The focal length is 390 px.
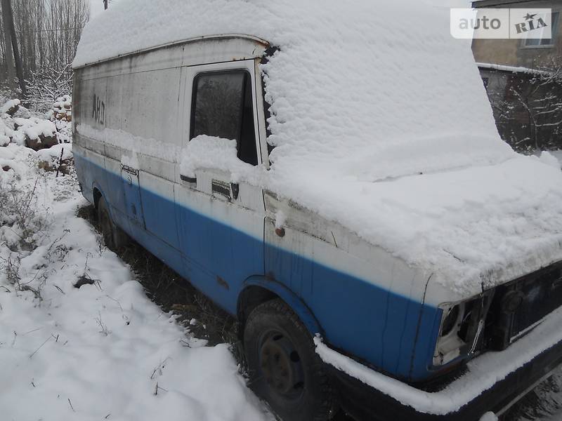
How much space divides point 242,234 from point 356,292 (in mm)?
911

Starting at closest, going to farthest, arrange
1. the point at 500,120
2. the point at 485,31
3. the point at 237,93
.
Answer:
the point at 237,93
the point at 500,120
the point at 485,31

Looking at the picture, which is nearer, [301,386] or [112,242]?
[301,386]

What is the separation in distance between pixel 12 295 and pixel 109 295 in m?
0.79

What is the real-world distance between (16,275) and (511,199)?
4.10 metres

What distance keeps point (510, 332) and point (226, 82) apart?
209 cm

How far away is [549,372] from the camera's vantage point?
211 centimetres

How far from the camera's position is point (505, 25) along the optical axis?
60.4ft

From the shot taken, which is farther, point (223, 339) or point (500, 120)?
point (500, 120)

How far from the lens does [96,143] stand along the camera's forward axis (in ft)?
15.7

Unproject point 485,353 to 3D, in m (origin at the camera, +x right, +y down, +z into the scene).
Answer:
(0.97, 0.68, 1.85)

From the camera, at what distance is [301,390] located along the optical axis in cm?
224

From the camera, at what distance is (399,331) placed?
1614 mm

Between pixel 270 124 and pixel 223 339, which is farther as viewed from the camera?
pixel 223 339

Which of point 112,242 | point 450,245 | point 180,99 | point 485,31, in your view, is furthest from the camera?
point 485,31

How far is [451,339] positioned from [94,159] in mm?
4606

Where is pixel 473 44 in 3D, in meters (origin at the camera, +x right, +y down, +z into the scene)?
(8.98, -7.74, 18.23)

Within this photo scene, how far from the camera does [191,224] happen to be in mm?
2945

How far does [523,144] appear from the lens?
12258 millimetres

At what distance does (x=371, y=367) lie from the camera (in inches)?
69.4

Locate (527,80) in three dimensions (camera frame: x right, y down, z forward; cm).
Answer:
(760, -401, 1205)

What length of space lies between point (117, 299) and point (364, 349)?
8.45 feet

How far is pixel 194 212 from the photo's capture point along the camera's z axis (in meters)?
2.87
